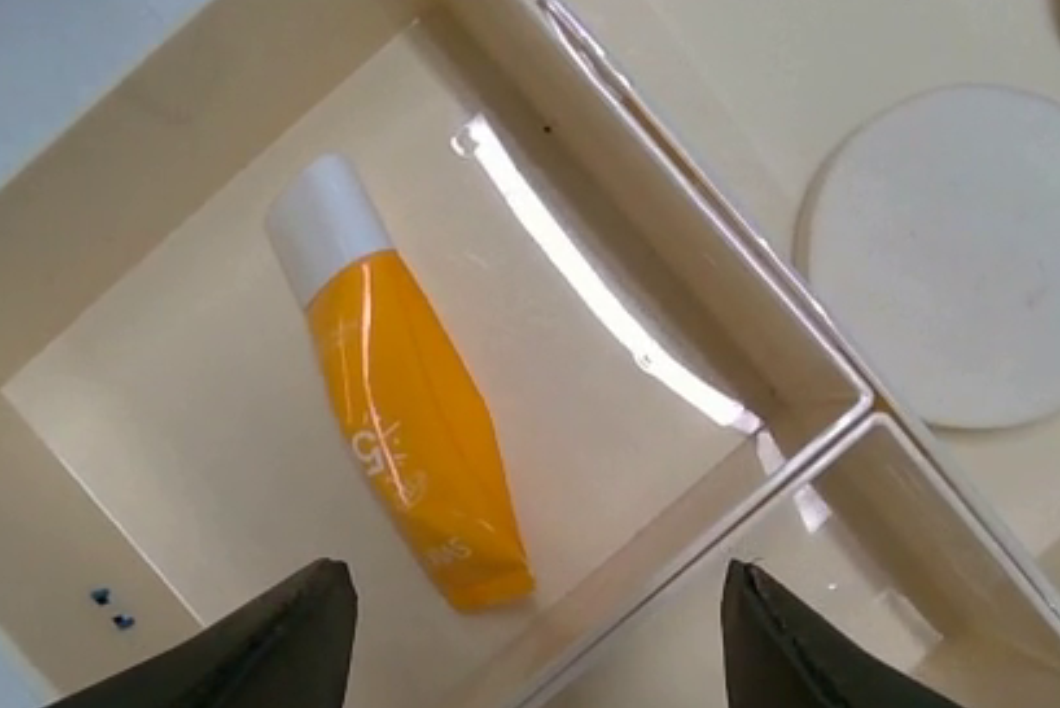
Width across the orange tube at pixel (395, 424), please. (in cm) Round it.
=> 3 centimetres
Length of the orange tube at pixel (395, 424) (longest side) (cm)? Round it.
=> 11 centimetres
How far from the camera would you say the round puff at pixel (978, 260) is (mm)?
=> 255 millimetres
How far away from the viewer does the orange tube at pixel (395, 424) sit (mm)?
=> 239 millimetres
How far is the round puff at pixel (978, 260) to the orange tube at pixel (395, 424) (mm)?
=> 151 millimetres
